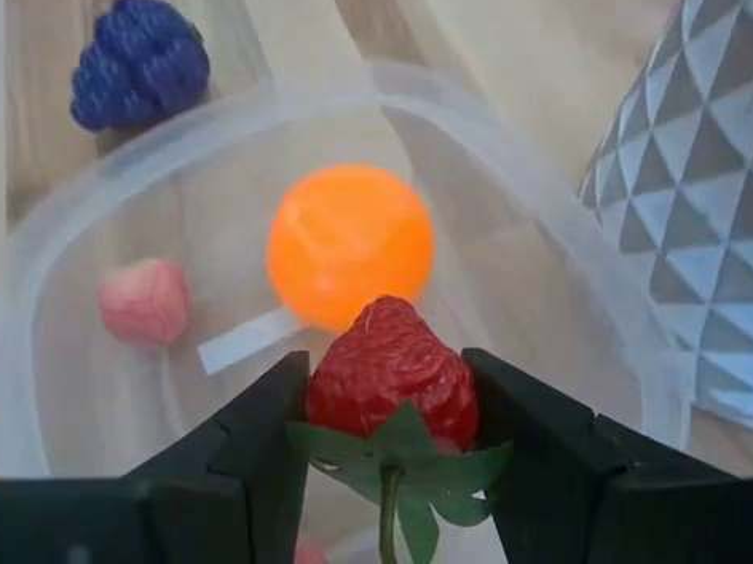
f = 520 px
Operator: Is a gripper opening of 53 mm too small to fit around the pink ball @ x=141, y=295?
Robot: No.
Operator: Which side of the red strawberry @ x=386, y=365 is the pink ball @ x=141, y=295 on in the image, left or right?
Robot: Left.
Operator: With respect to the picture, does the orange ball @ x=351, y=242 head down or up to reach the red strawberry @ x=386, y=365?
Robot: Down.
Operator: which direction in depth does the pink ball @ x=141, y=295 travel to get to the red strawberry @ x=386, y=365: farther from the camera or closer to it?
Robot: Closer.
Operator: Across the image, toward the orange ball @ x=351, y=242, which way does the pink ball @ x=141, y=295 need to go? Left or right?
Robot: Right.
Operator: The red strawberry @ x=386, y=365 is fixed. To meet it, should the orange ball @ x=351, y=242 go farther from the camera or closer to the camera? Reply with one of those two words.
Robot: Closer.
